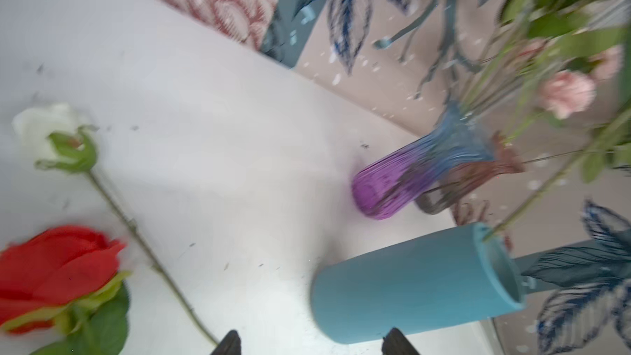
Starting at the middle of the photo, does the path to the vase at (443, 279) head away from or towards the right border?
towards
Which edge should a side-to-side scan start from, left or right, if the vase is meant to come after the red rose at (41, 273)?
left
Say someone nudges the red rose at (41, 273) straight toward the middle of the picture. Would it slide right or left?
right
